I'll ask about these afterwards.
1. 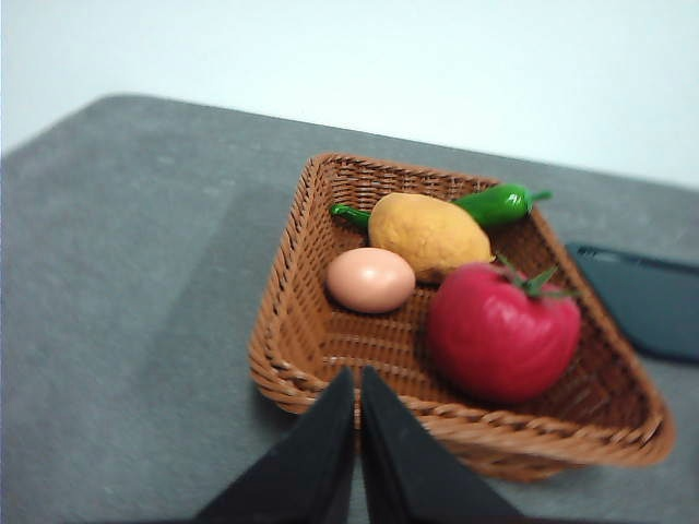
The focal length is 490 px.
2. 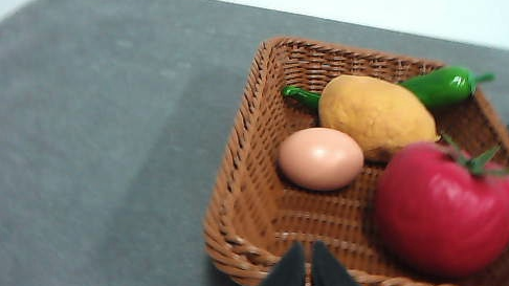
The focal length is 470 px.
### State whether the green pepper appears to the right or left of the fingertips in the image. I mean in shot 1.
Right

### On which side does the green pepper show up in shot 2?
Right

